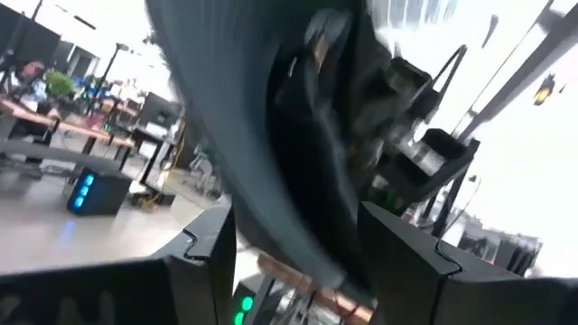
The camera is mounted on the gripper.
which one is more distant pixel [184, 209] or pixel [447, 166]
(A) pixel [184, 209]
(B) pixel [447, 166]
A
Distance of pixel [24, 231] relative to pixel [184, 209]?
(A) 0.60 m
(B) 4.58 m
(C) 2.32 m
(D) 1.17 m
C
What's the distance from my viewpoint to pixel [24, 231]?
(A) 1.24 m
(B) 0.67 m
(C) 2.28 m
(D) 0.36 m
C
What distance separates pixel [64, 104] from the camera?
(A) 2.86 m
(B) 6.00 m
A
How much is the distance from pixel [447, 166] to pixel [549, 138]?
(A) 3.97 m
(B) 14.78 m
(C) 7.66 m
A
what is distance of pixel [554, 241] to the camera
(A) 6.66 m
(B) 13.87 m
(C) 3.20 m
C
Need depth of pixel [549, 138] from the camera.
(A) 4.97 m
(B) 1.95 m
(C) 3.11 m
C
